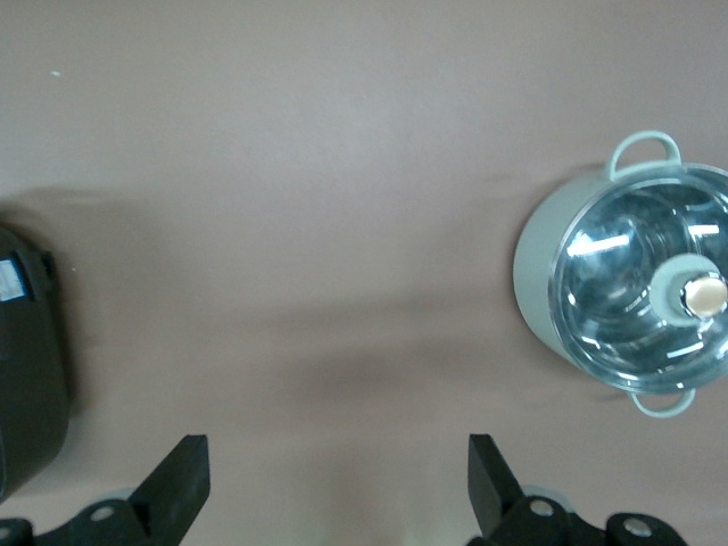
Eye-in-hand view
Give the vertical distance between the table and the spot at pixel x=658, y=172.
12.3 cm
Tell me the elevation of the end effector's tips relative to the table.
42.0 cm
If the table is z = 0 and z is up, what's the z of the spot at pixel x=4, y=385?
13.3 cm
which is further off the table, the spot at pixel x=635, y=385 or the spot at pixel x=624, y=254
The spot at pixel x=635, y=385
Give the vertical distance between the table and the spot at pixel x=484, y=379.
0.0 cm
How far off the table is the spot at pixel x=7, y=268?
8.6 cm
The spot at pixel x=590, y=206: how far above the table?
12.9 cm
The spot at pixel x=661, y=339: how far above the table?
5.6 cm
